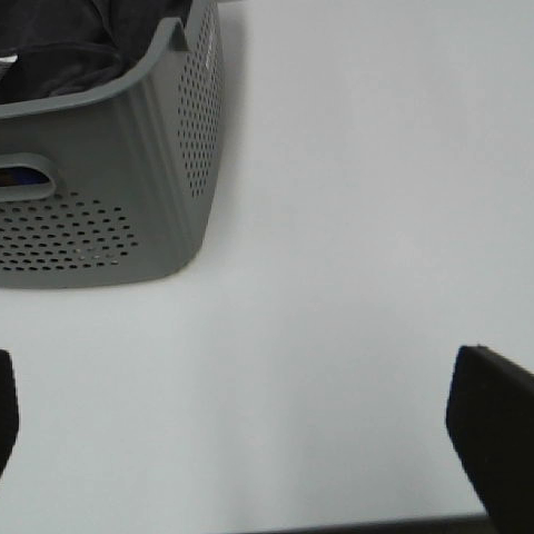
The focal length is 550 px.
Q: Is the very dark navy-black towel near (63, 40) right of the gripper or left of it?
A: Left
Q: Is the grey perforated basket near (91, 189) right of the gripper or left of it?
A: Left
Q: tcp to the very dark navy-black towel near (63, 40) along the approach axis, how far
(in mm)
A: 414 millimeters
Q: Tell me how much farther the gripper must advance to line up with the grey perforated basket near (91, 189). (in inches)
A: 8.7 inches
